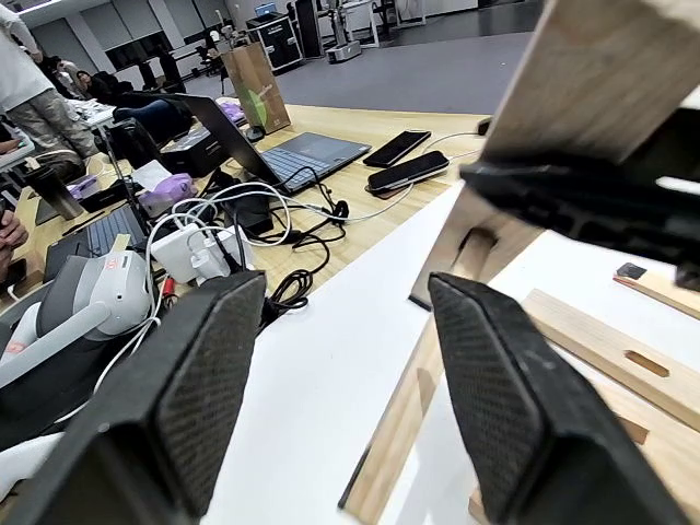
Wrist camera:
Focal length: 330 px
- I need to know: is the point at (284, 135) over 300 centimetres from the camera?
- no
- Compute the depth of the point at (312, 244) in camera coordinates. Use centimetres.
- ~59.5 centimetres
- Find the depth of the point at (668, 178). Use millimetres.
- ~119 millimetres
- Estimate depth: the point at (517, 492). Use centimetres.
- ~5.6 centimetres
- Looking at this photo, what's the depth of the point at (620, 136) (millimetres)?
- ~105 millimetres
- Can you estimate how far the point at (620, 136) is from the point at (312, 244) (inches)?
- ~20.2 inches
